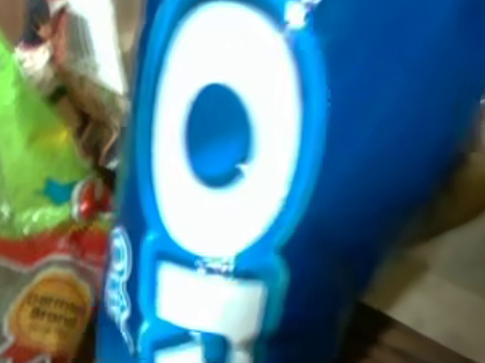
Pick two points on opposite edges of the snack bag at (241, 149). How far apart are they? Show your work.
Real size: about 4.5 cm
Edges: (135, 88), (400, 240)
Size in pixels = sqrt((400 - 135)^2 + (240 - 88)^2) = 305 px
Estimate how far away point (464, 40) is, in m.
0.065
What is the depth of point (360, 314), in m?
0.105
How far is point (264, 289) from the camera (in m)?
0.071
